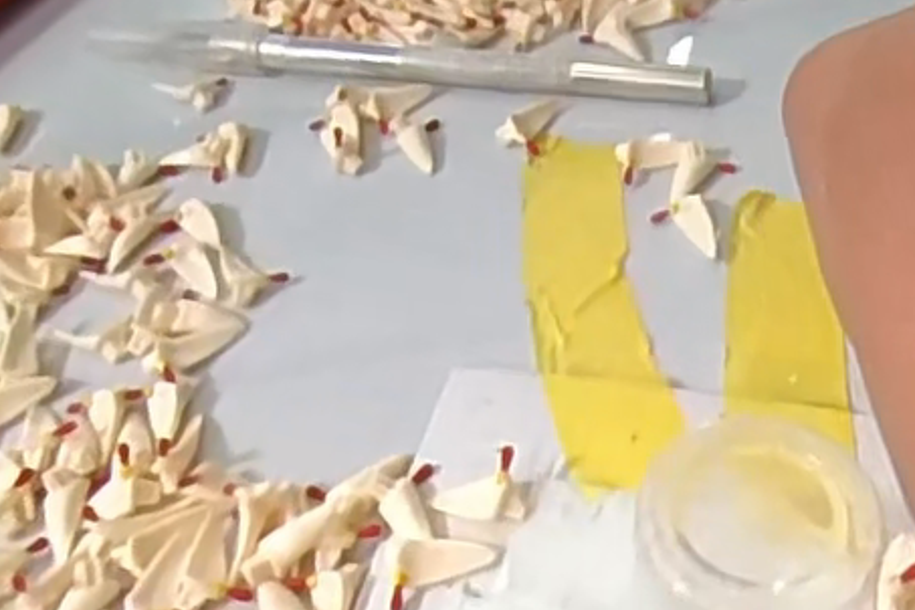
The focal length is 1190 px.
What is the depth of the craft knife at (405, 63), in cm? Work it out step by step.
Edge pixels: (94, 44), (713, 79)
Real size parallel to the image plane: about 14.0 cm
Apparent size = sqrt((713 - 94)^2 + (79 - 44)^2) = 620 px
Depth = focal length * real size / apparent size = 1190 * 14.0 / 620 = 26.9 cm
